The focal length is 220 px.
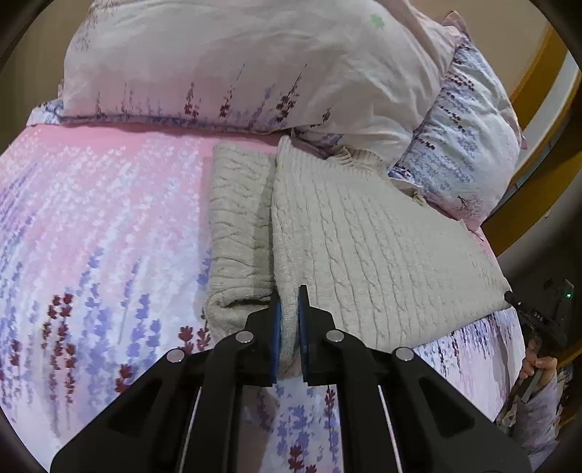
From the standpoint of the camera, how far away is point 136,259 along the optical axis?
0.394 feet

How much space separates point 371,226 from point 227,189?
0.131 metres

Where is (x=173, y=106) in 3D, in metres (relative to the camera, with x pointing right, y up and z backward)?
(-0.121, 0.135, -0.181)

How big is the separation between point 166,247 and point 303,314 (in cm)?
10.1

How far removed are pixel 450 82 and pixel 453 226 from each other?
0.275 meters

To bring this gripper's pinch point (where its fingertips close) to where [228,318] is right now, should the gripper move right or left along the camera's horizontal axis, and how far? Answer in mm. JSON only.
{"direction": "left", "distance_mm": 33}

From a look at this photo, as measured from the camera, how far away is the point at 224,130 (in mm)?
234

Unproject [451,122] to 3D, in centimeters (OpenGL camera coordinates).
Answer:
(29.7, 20.9, -29.3)

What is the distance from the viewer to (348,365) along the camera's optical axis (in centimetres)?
6.2

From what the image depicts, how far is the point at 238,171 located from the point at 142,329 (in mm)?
138

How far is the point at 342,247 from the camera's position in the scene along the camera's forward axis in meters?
0.168

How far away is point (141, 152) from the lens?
172 millimetres

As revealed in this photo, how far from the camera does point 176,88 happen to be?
0.535 feet

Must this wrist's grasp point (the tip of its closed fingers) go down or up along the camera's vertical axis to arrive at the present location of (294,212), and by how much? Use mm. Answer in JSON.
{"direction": "up", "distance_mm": 53}

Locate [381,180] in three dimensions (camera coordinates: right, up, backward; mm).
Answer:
(128, 79, -290)

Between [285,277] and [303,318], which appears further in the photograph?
[285,277]

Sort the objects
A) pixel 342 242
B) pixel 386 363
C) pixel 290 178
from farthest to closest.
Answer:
pixel 290 178, pixel 342 242, pixel 386 363

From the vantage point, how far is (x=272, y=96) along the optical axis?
20.1 centimetres

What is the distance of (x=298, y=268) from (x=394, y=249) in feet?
0.349

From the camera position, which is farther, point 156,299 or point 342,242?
point 342,242

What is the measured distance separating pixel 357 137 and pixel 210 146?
18.0 cm

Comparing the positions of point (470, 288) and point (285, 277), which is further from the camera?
point (470, 288)

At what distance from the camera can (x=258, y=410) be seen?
98mm

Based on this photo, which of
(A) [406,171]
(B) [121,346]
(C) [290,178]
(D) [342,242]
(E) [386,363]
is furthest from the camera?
(A) [406,171]

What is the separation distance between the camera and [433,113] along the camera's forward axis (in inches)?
11.82

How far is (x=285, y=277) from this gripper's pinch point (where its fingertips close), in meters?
0.019

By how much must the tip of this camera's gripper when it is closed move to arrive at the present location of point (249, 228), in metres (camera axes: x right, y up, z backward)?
(-0.027, 0.040, -0.019)
